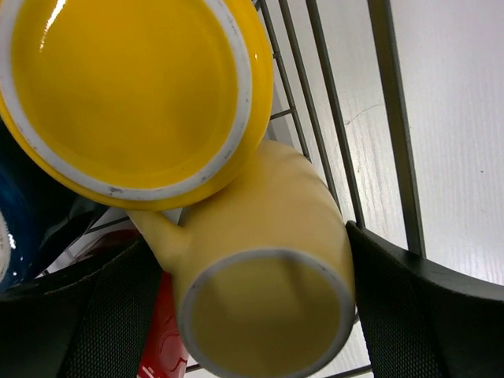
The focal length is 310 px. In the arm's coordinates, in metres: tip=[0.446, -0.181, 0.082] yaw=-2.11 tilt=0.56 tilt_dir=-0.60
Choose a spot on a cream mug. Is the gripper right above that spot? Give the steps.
Cream mug: at (276, 260)
Where the gripper would land: (253, 228)
Error right in the picture ≈ 0.006 m
Error up in the picture ≈ 0.016 m, ignoring height (the point only appears below the landing spot because of the viewpoint)
Picture right, in the arm's axes = (cos(yaw), sin(yaw)) = (cos(-2.11), sin(-2.11)) = (-0.513, -0.858)
Picture up, in the arm's axes = (-sin(yaw), cos(yaw)) = (0.858, -0.513)
Move = error right × picture right + error up × picture up = 0.006 × (-0.513, -0.858) + 0.016 × (0.858, -0.513) = (0.011, -0.013) m
Goal = tip + move = (0.446, -0.181) + (0.011, -0.013) = (0.457, -0.194) m
Length of the move = √(0.011² + (-0.013)²) = 0.017 m
Lined up (within 0.02 m)? 0.017 < 0.02, so yes
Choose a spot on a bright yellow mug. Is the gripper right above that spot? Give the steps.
Bright yellow mug: at (126, 87)
Where the gripper would land: (253, 228)
Error right in the picture ≈ -0.037 m
Error up in the picture ≈ 0.065 m
Picture right, in the arm's axes = (cos(yaw), sin(yaw)) = (cos(-2.11), sin(-2.11)) = (-0.513, -0.858)
Picture up, in the arm's axes = (-sin(yaw), cos(yaw)) = (0.858, -0.513)
Move = error right × picture right + error up × picture up = -0.037 × (-0.513, -0.858) + 0.065 × (0.858, -0.513) = (0.075, -0.002) m
Goal = tip + move = (0.446, -0.181) + (0.075, -0.002) = (0.521, -0.183) m
Length of the move = √(0.075² + (-0.002)²) = 0.075 m
Lined up (within 0.02 m)? 0.075 ≥ 0.02, so no
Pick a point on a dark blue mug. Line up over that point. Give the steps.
Dark blue mug: at (15, 228)
Where the gripper would land: (253, 228)
Error right in the picture ≈ -0.079 m
Error up in the picture ≈ 0.021 m
Picture right, in the arm's axes = (cos(yaw), sin(yaw)) = (cos(-2.11), sin(-2.11)) = (-0.513, -0.858)
Picture up, in the arm's axes = (-sin(yaw), cos(yaw)) = (0.858, -0.513)
Move = error right × picture right + error up × picture up = -0.079 × (-0.513, -0.858) + 0.021 × (0.858, -0.513) = (0.059, 0.057) m
Goal = tip + move = (0.446, -0.181) + (0.059, 0.057) = (0.505, -0.124) m
Length of the move = √(0.059² + 0.057²) = 0.082 m
Lined up before the move (within 0.02 m)? 0.082 ≥ 0.02, so no
